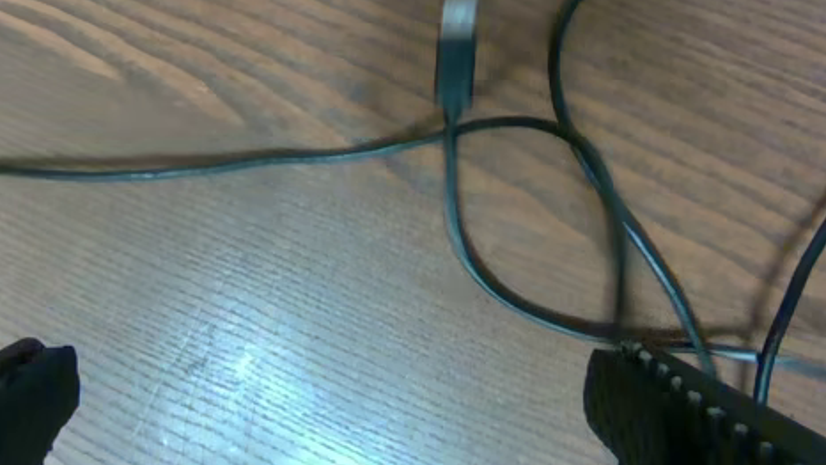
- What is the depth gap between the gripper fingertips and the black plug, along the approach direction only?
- Ignoring sideways offset, the black plug is ahead of the fingertips along the gripper's pointing direction by 0.178 m.
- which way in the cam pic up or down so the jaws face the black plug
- In the camera picture, the vertical way to aim at the black plug is up.
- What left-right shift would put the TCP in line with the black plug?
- Centering the tool tip on the black plug calls for a sideways translation of 0.053 m to the right.
